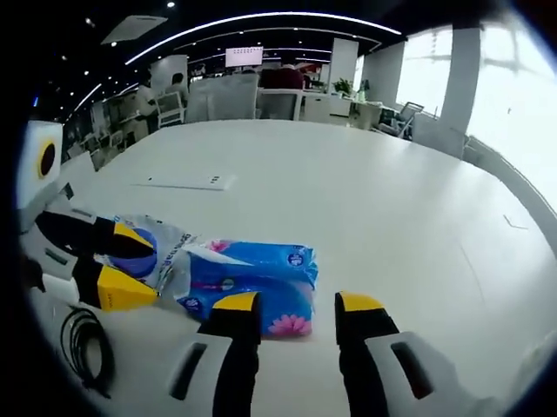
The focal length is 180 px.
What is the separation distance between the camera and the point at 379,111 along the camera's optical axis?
2.287 metres

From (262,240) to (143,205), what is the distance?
0.278m

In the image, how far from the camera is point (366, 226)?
0.281 m

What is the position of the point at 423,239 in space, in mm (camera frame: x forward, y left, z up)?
(261, -228, -48)

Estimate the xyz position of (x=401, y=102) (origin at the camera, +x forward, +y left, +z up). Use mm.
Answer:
(2631, -2098, 2136)

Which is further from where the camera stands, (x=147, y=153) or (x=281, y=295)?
(x=147, y=153)

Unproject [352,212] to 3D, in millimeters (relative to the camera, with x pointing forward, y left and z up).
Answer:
(306, -103, -1)

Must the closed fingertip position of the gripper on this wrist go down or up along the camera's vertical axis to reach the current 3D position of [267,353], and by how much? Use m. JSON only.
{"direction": "down", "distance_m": 0.080}

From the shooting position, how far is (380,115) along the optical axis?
2306 millimetres

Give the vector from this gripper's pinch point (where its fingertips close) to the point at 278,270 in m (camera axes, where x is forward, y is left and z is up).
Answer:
(0.028, 0.025, 0.004)

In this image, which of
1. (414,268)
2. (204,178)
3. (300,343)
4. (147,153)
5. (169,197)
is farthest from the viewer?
(147,153)

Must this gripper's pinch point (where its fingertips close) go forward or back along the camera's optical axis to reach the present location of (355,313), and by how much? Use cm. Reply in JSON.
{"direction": "back", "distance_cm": 4.6}

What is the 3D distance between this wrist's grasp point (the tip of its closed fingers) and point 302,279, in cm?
2.6

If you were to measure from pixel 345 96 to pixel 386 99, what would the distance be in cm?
140.0

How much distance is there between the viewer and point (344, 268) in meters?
0.219

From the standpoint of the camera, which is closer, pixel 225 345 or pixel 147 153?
pixel 225 345

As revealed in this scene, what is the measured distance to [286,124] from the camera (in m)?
0.761

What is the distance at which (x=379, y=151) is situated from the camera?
0.577m

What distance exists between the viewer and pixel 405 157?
1.884 ft

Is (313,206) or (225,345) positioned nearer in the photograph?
(225,345)

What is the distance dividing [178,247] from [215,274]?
0.285 ft

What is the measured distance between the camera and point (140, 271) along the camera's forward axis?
168 millimetres

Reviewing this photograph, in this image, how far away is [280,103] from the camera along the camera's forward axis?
105.4 centimetres

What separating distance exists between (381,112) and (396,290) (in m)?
2.914

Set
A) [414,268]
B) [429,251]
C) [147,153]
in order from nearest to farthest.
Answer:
1. [414,268]
2. [429,251]
3. [147,153]

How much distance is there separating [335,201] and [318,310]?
203 mm

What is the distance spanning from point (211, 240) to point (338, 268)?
0.178 m
